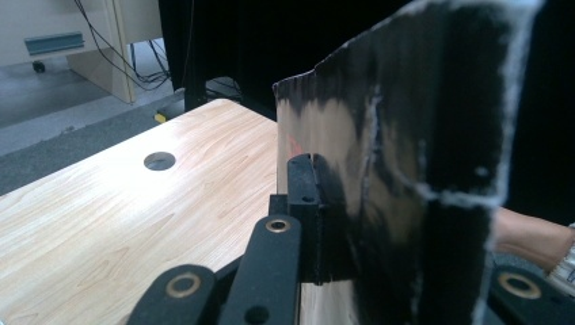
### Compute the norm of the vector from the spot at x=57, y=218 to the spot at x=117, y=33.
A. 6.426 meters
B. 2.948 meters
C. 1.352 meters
C

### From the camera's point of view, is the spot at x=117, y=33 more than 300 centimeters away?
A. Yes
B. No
B

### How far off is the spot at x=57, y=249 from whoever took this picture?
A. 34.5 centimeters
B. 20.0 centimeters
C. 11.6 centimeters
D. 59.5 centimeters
A

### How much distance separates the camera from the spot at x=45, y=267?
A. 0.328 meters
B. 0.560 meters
A

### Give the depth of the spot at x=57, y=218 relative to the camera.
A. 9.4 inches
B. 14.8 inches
B

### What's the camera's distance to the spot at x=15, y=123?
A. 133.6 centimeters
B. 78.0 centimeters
A

